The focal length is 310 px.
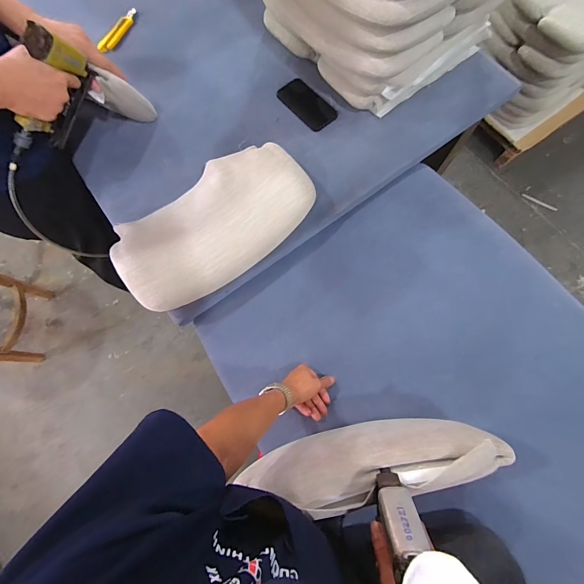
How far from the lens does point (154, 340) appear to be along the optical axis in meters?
1.467

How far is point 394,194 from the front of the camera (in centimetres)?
75.5

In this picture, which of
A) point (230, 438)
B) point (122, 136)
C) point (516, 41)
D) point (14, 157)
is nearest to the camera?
point (230, 438)

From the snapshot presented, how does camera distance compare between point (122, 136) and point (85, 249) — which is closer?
point (122, 136)

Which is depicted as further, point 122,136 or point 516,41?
point 516,41

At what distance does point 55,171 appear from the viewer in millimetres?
763

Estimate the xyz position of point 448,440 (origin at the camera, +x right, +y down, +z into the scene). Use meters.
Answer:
(0.238, 0.227, 0.474)

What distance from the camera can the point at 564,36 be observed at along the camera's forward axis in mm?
1199

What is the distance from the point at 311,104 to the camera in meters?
0.809

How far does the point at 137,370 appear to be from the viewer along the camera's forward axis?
145.1 centimetres

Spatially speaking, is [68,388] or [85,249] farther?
[68,388]

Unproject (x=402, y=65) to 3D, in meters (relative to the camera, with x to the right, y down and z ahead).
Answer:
(0.237, -0.487, 0.670)

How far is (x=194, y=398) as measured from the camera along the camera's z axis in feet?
4.891

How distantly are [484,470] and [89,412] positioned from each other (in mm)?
1580

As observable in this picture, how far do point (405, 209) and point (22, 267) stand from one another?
1840mm

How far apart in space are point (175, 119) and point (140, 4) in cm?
43.5

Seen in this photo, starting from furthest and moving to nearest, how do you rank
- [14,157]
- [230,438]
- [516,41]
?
[516,41] > [14,157] > [230,438]

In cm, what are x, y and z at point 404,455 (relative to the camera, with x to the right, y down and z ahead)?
(16.5, 23.9, 45.5)

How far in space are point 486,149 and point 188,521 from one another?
2095 millimetres

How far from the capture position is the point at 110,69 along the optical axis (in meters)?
0.669

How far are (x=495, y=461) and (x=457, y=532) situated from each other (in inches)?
10.50

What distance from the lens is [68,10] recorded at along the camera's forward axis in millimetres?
895

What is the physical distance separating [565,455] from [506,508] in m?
0.169
